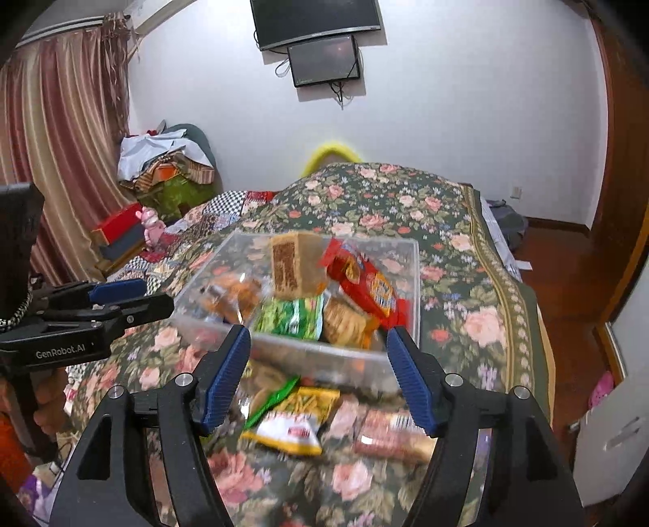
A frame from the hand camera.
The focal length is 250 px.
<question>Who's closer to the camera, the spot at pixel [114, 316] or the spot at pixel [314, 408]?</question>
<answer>The spot at pixel [114, 316].</answer>
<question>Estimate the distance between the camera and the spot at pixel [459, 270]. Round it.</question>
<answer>37 centimeters.</answer>
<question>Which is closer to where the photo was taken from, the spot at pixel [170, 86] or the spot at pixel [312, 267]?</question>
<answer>The spot at pixel [312, 267].</answer>
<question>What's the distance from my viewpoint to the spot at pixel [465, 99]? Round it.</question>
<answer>101 centimeters.</answer>
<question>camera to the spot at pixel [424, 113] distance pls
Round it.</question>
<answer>115 centimeters.</answer>
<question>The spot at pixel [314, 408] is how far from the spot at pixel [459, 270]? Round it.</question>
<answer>31 centimeters.</answer>
